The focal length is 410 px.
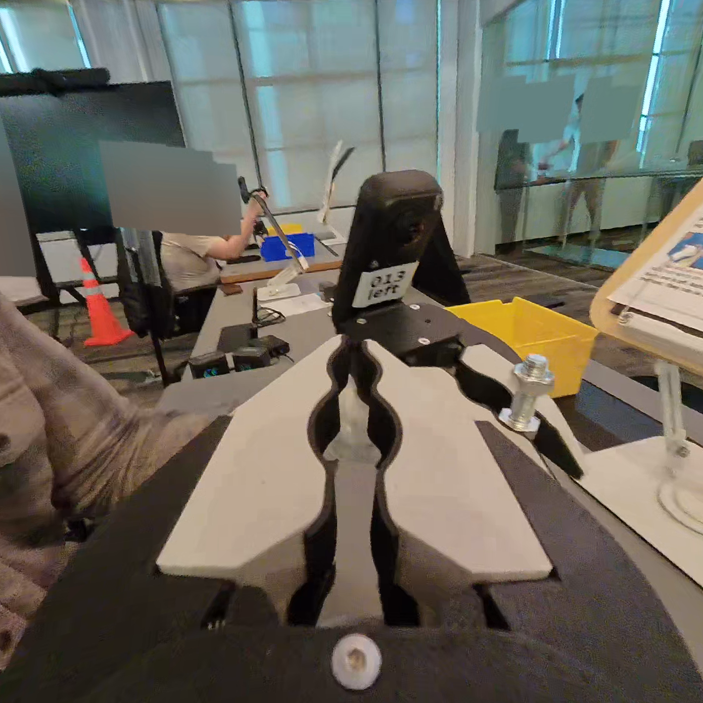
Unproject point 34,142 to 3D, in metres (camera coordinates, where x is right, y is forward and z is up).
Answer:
(-2.391, 3.235, 1.559)

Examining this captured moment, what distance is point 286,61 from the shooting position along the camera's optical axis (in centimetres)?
473.5

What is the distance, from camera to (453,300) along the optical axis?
4.957ft

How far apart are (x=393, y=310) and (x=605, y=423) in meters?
0.427

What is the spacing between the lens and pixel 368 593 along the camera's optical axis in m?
0.336

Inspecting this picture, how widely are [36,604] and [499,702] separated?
1.287 ft

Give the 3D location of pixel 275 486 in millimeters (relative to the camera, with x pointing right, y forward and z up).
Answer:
(-14, 76, -26)

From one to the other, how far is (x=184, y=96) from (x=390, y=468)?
18.409ft

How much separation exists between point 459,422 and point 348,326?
0.164 metres

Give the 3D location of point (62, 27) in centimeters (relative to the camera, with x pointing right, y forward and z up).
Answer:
(-272.8, 413.3, 303.6)

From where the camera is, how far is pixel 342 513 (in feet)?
1.402

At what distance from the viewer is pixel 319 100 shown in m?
4.938

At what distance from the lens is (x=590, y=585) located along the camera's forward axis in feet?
0.194

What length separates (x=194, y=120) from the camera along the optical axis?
186.12 inches

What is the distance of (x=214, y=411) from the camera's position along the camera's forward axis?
67.6 centimetres

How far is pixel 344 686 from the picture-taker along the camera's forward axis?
0.148 ft

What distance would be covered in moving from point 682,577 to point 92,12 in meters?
5.620

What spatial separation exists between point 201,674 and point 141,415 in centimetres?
43.9
